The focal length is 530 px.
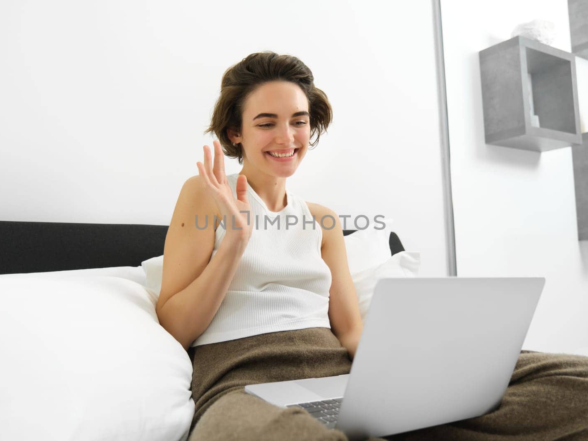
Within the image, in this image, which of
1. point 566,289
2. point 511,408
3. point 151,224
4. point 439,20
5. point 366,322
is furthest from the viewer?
point 439,20

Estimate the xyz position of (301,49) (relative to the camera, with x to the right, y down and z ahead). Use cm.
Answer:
(3, -65, 202)

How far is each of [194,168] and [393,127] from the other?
0.95 metres

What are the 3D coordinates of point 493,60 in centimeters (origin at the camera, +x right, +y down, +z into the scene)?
(91, -73, 242)

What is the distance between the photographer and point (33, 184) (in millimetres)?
1439

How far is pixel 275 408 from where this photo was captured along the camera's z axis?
70 centimetres

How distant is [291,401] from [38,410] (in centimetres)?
36

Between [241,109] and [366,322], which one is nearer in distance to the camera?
[366,322]

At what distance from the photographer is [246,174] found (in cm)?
143

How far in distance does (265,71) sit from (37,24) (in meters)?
0.67

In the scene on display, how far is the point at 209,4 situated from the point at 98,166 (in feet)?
2.29

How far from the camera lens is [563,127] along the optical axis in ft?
6.91

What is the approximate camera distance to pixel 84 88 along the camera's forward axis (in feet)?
5.05

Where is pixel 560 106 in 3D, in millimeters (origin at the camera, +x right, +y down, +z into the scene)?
(1077, -458, 2147)

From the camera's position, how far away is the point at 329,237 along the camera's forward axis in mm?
1469

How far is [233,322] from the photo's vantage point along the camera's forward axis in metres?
1.16

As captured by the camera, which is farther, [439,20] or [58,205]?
[439,20]

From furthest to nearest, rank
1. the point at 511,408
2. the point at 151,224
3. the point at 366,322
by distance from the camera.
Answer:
the point at 151,224, the point at 511,408, the point at 366,322

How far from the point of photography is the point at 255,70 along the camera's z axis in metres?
1.39

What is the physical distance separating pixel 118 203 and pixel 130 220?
2.5 inches

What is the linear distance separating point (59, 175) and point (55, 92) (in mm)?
234

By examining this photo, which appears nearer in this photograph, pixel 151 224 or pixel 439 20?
pixel 151 224

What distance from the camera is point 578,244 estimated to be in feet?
6.63
